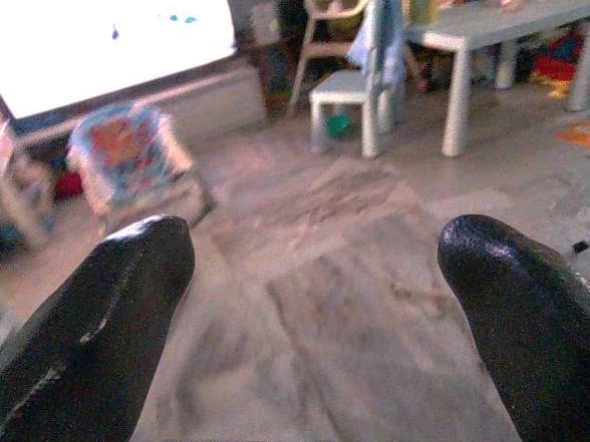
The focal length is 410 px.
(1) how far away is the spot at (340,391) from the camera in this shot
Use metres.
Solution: About 0.939 metres.
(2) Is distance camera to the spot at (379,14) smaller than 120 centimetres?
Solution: No.
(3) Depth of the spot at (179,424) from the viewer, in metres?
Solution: About 0.927 metres.
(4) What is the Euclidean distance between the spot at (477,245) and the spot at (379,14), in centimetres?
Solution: About 163.8 centimetres.
